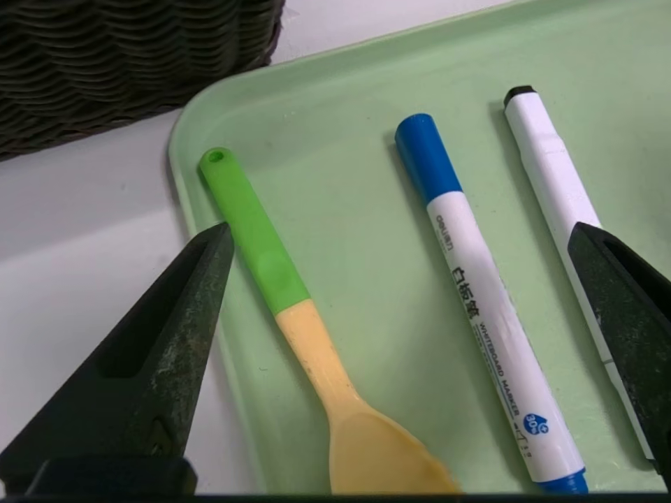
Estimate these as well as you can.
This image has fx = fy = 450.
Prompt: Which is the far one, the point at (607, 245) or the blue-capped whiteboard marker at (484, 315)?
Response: blue-capped whiteboard marker at (484, 315)

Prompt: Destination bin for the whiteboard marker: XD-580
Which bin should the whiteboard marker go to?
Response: XD-580

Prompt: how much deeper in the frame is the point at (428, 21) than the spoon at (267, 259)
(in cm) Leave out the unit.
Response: 6.6

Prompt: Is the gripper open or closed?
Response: It's open.

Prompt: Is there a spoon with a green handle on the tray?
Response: Yes, there is.

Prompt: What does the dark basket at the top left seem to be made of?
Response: Woven wicker or plastic

